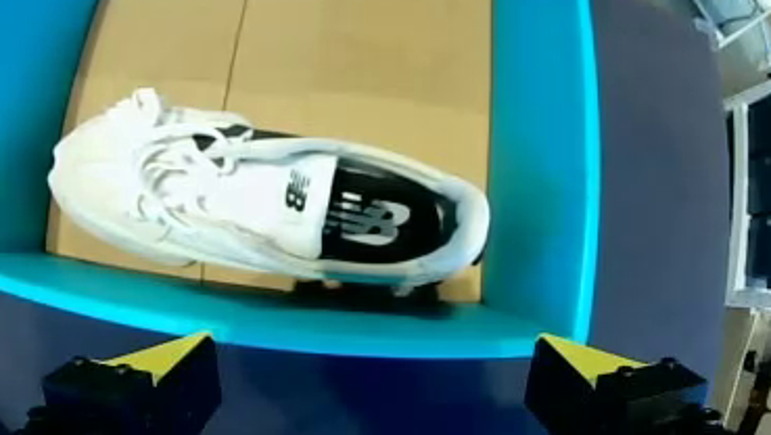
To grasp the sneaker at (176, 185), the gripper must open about 7.0 centimeters.
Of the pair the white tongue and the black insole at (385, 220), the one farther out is the black insole.
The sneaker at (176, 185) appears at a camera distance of 22.5 centimeters.
